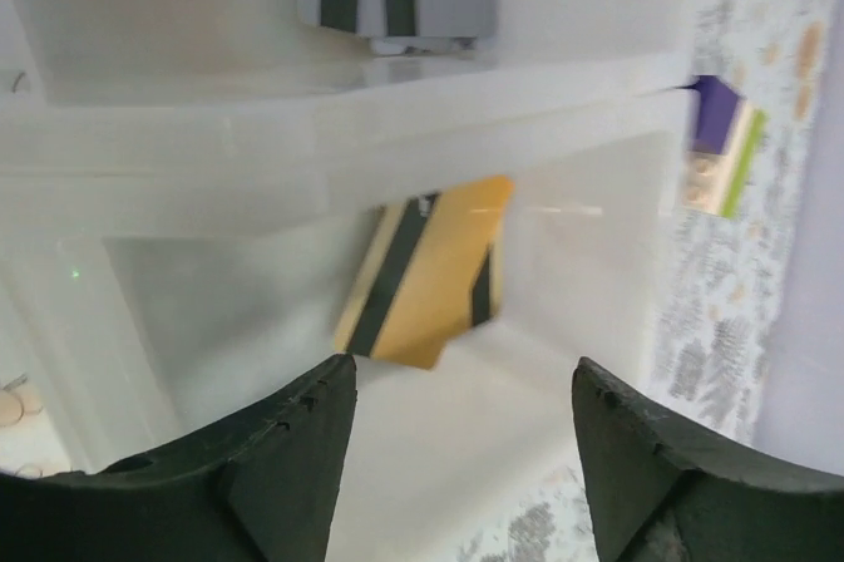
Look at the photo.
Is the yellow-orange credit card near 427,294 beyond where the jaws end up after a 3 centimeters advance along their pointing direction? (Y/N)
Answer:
Y.
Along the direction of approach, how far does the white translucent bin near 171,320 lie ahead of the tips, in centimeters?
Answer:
Depth-wise, along the approach, the white translucent bin near 171,320 lies in front of the fingers by 1.6 centimeters.
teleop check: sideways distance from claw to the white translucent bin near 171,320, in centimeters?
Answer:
The lateral offset of the white translucent bin near 171,320 from the gripper fingertips is 8.6 centimeters left.
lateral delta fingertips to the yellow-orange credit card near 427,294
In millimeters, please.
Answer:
The off-center distance of the yellow-orange credit card near 427,294 from the gripper centerline is 14 millimeters left.
